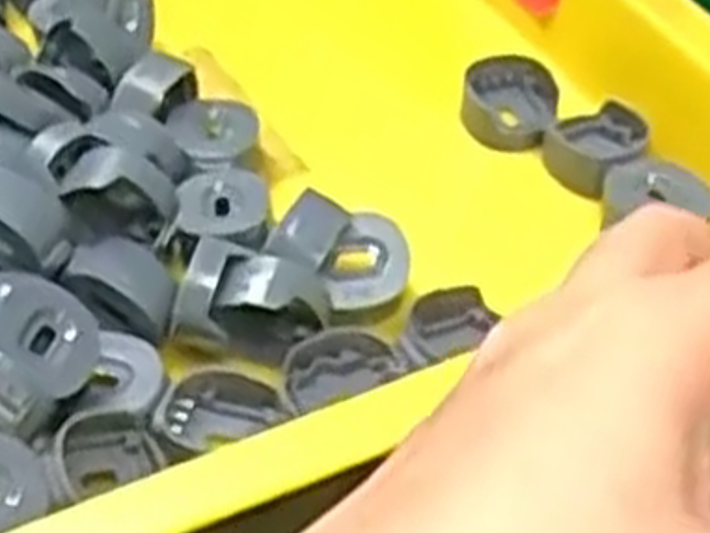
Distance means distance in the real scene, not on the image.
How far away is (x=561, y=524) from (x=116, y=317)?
14.8 centimetres

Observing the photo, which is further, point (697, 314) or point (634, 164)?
point (634, 164)

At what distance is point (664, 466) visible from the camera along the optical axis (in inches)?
8.63

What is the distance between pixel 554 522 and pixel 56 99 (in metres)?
0.211

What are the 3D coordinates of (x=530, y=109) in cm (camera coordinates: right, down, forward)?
(4.8, -4.4, 39.7)

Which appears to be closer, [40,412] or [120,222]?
[40,412]

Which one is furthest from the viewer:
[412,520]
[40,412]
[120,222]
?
[120,222]

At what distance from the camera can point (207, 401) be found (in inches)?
12.54

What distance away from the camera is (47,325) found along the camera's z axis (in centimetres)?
30.2

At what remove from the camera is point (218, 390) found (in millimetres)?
320

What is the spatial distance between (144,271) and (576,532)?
0.503 feet

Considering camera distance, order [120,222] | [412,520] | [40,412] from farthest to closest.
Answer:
[120,222] → [40,412] → [412,520]

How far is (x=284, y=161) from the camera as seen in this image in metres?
0.388

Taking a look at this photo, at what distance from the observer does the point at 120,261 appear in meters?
0.331

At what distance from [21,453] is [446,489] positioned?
4.09 inches

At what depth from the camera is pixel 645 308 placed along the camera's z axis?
0.231 metres

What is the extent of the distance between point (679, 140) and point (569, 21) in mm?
56

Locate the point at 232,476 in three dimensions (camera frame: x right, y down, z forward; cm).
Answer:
(-2.4, 4.0, 27.0)

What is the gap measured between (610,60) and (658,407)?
18.9cm

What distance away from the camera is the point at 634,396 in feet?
0.730

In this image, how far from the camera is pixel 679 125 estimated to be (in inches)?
14.70

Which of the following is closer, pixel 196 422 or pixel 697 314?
pixel 697 314

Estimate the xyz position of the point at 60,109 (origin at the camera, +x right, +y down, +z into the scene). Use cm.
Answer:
(-7.8, -4.2, 37.2)
